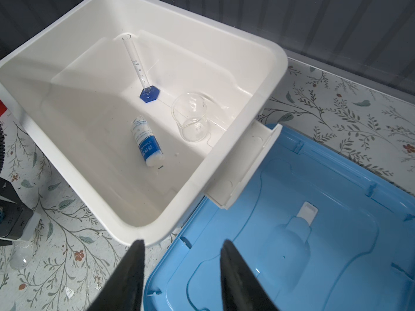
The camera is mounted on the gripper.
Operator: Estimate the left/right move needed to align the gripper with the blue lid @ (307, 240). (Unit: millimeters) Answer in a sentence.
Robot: The left/right displacement of the blue lid @ (307, 240) relative to the tool tip is 173 mm to the right.
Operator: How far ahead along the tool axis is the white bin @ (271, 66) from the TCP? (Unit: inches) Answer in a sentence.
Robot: The remaining forward travel before the fingers are even with the white bin @ (271, 66) is 6.3 in.
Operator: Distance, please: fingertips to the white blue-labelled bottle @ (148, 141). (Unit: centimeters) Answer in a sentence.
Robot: The straight-line distance between the gripper tips and the white blue-labelled bottle @ (148, 141) is 26.3 cm.
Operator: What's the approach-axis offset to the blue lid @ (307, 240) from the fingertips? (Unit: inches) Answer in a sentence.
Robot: The forward offset of the blue lid @ (307, 240) from the gripper's fingertips along the gripper's axis is 4.6 in.
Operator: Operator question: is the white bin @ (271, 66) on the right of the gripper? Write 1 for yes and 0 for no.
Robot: 1
